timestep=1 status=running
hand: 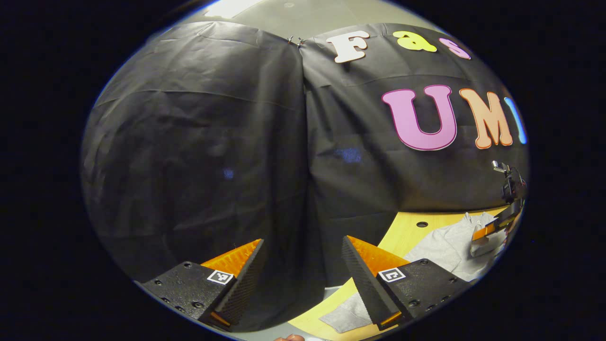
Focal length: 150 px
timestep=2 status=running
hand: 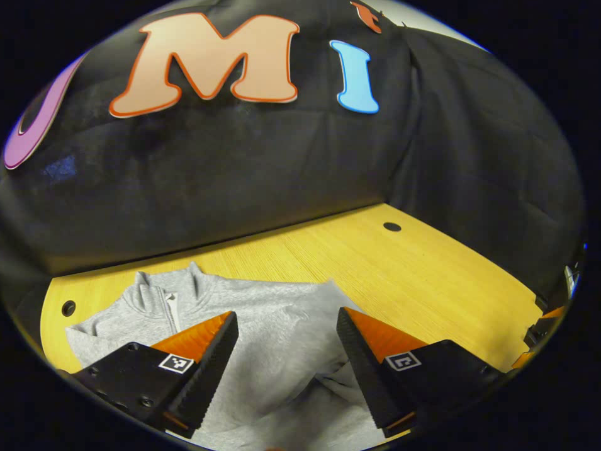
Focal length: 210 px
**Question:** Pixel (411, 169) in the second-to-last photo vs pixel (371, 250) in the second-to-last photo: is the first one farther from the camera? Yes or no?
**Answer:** Yes.

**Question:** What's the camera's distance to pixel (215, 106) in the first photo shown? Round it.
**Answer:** 32 centimetres.

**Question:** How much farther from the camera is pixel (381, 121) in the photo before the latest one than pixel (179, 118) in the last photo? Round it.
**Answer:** 31 centimetres.

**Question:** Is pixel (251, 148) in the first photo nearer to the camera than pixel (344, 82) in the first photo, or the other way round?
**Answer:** Pixel (251, 148) in the first photo.

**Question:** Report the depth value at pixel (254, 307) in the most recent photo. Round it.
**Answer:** 26 centimetres.

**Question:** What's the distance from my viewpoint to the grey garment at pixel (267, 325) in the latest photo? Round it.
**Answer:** 22 centimetres.

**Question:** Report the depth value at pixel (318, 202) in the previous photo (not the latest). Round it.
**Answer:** 72 centimetres.

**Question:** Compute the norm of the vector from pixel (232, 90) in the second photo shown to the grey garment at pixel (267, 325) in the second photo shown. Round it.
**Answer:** 42 centimetres.

